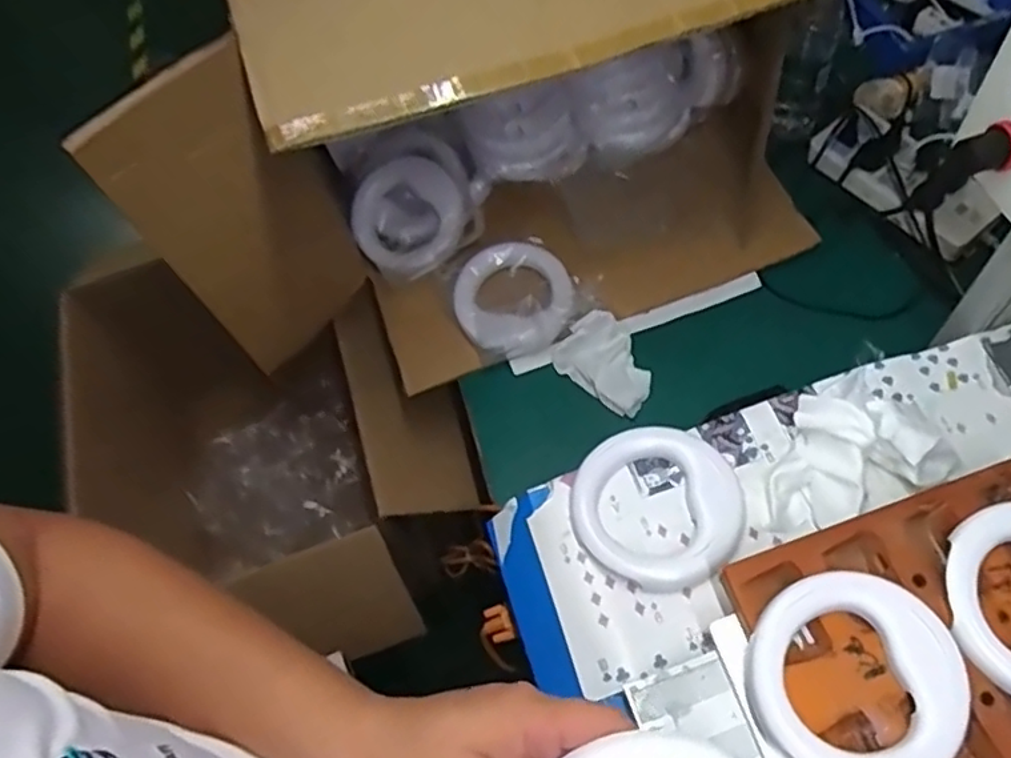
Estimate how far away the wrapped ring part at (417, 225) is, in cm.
88.0
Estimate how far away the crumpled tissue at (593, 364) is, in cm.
81.8
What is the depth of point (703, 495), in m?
0.575
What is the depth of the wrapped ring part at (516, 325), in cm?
84.9
